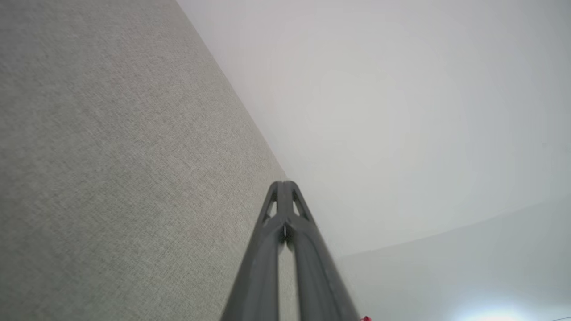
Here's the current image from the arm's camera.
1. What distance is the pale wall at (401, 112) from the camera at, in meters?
0.557 meters
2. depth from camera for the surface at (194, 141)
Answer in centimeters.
23.9 centimeters
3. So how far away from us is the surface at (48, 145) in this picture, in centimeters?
13.0 centimeters
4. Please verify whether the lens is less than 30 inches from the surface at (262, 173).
Yes
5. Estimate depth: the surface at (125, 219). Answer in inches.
6.1 inches
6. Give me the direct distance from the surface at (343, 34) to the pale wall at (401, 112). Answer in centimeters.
24.2 centimeters
